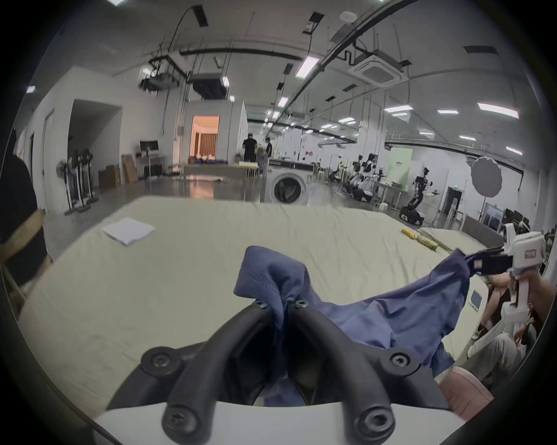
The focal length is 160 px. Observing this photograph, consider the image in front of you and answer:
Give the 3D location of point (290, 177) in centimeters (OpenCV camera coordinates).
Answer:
(14.6, -57.2, 202.6)

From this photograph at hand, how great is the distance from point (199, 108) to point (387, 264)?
7.48m

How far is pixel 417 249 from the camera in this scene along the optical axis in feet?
2.32

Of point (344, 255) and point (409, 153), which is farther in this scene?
point (409, 153)

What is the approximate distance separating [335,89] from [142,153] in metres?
9.19

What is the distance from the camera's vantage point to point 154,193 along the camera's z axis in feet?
9.64

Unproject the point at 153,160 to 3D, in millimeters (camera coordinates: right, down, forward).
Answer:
(-4446, -2204, 4463)

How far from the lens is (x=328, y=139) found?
7536 mm

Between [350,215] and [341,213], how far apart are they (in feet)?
0.23

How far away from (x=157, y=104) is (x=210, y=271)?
7.04 metres

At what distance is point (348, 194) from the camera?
18.382 feet

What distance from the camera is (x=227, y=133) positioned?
18.839ft

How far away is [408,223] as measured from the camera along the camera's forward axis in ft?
11.14

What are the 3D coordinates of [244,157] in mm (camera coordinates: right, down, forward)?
(-1242, -2410, 5637)

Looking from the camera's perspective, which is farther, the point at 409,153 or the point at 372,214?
the point at 409,153

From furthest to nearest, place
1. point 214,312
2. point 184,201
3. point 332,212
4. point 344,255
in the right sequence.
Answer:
point 332,212 > point 184,201 > point 344,255 > point 214,312

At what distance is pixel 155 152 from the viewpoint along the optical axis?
4333 mm

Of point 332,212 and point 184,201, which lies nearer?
point 184,201

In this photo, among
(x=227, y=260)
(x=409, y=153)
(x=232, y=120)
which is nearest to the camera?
(x=227, y=260)

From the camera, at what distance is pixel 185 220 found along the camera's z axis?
66.6 centimetres

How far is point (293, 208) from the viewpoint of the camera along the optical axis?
3.470 feet

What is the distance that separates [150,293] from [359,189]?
5.36 metres

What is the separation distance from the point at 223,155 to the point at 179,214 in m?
6.23
